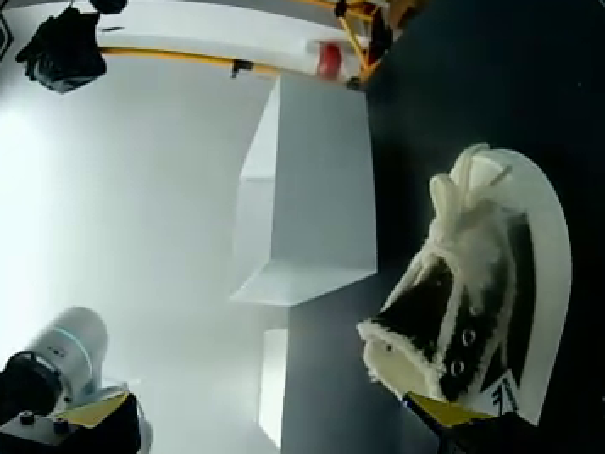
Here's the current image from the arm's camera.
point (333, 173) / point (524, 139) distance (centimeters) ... 26.4
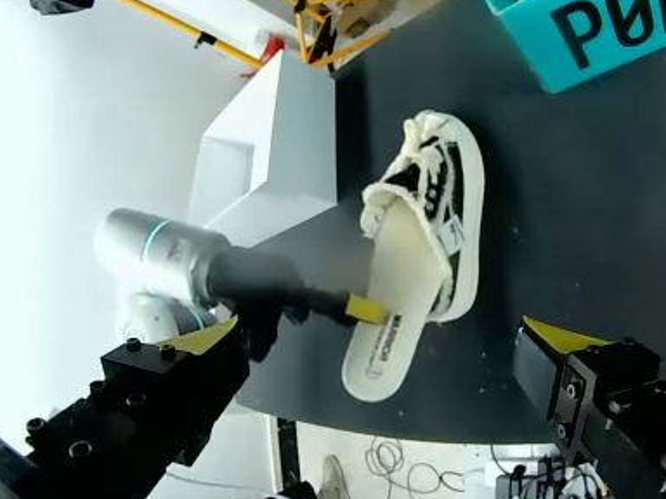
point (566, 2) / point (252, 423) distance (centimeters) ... 198.5
